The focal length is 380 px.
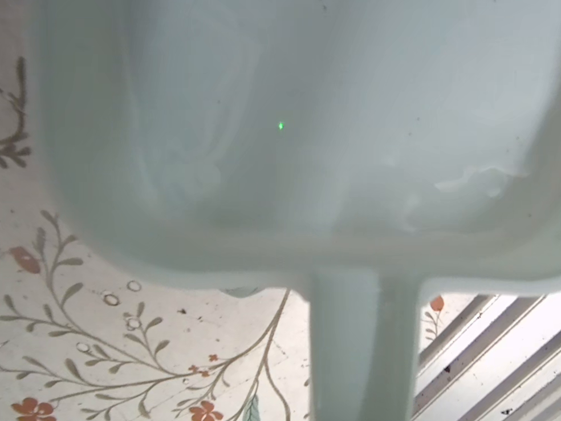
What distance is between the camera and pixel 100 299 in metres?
0.164

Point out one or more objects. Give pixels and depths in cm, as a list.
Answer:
- pale blue dustpan (347, 86): 10.4 cm

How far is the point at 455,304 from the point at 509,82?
0.289 feet

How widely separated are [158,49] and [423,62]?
0.066m

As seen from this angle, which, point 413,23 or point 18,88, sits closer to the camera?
point 413,23

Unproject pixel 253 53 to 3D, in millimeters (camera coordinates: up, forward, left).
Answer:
(37, 106, 6)

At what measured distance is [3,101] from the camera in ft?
0.444

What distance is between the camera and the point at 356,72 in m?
0.103

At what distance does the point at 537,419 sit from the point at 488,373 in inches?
1.73

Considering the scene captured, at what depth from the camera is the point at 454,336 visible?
6.08 inches

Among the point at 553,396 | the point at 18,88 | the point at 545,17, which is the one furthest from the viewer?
the point at 553,396

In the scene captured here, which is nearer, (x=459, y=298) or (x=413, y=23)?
(x=413, y=23)

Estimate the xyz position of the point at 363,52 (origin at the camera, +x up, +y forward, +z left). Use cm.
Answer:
(3.8, 10.2, -2.2)

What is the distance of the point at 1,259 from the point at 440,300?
0.546ft

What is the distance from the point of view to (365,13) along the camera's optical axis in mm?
100

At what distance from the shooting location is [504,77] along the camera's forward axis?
3.74 inches

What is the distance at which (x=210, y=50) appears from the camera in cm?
10.7

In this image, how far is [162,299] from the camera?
0.161m
